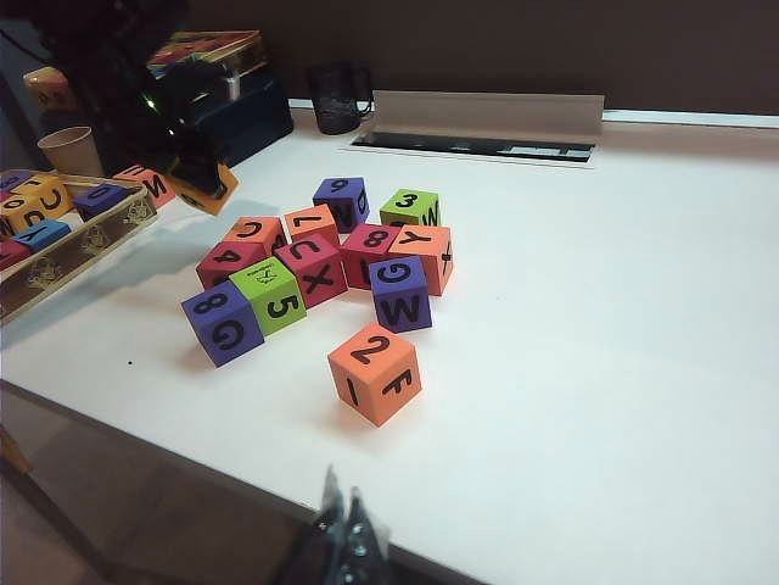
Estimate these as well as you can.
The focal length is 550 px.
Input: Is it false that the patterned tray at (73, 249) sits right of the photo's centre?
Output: yes
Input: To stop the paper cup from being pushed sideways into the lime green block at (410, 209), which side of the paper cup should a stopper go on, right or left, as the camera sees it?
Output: right
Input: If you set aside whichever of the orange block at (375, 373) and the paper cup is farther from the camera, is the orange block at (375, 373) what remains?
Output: yes
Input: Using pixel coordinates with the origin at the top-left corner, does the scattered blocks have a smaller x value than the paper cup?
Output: no
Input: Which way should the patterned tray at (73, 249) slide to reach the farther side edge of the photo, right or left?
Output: right
